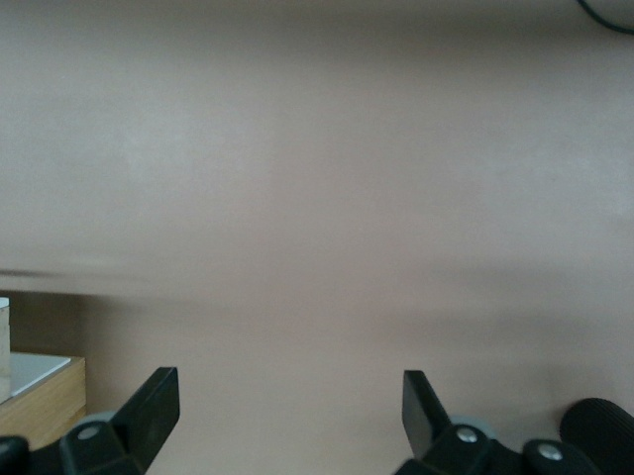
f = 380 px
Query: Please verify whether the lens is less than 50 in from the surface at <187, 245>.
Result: yes
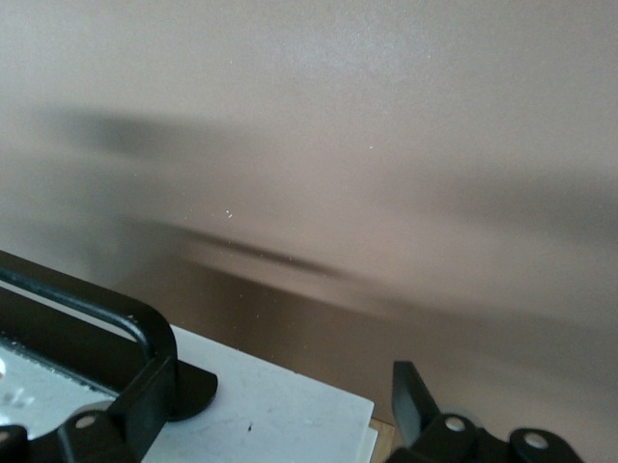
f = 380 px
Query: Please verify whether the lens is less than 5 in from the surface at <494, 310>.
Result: no
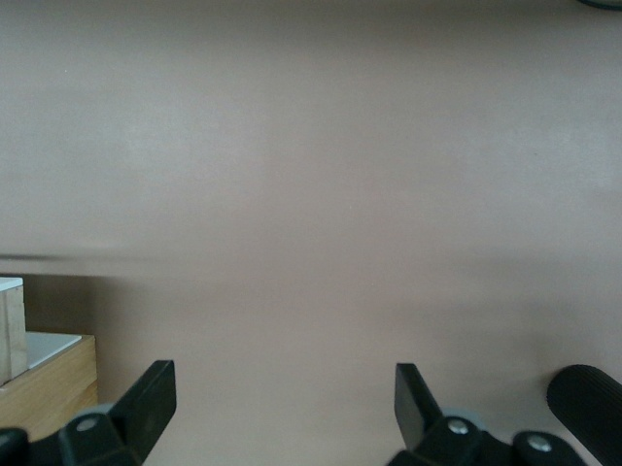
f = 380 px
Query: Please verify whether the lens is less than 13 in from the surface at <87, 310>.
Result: no
